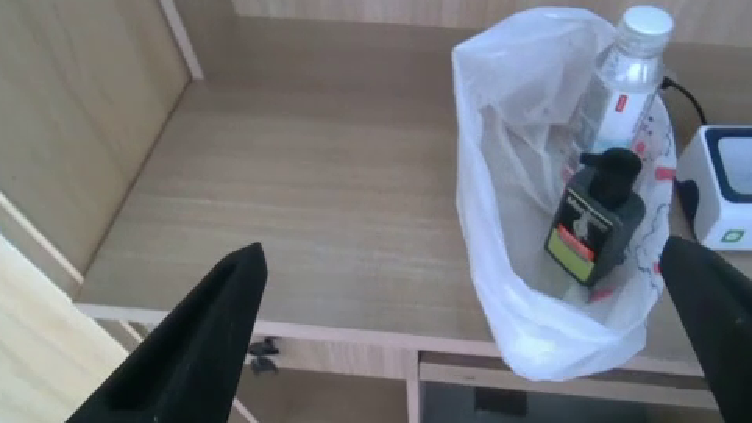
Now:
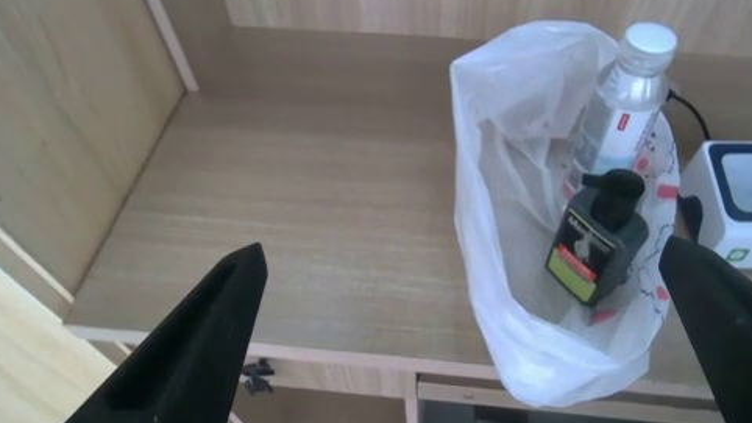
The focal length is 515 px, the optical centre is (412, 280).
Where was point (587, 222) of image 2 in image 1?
[585, 201]
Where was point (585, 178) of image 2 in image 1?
[584, 157]
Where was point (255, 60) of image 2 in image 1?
[259, 48]
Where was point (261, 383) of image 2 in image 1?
[266, 363]
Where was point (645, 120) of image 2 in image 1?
[642, 102]
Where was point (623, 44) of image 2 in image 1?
[621, 27]
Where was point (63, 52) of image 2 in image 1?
[73, 35]
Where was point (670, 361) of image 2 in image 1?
[666, 339]
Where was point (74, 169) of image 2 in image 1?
[83, 151]
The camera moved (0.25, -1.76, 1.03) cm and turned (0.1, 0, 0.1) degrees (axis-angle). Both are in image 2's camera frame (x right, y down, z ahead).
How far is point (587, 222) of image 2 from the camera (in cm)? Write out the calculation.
Same point in image 1: (585, 201)
Lens distortion: small
Without the rotation = (585, 201) rotated by (-0.1, 0, -0.1) degrees = (585, 202)
Shift in y = 202 - 222 = -20 px
Pixels from centre = 202 - 280 = -78 px
Depth = (focal length · move down - pixels from centre · move ahead) / shift = (515 · (-1.76) - (-78) · 1.03) / (-20) = (-906.4 - (-80.34)) / (-20) = -826.06 / (-20) = 41.3 cm
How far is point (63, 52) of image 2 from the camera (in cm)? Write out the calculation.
Same point in image 1: (73, 35)
Lens distortion: small
Without the rotation = (73, 35) rotated by (-0.1, 0, -0.1) degrees = (73, 37)
Shift in y = 37 - 52 = -15 px
Pixels from centre = 37 - 280 = -243 px
Depth = (focal length · move down - pixels from centre · move ahead) / shift = (515 · (-1.76) - (-243) · 1.03) / (-15) = (-906.4 - (-250.29)) / (-15) = -656.11 / (-15) = 43.7 cm
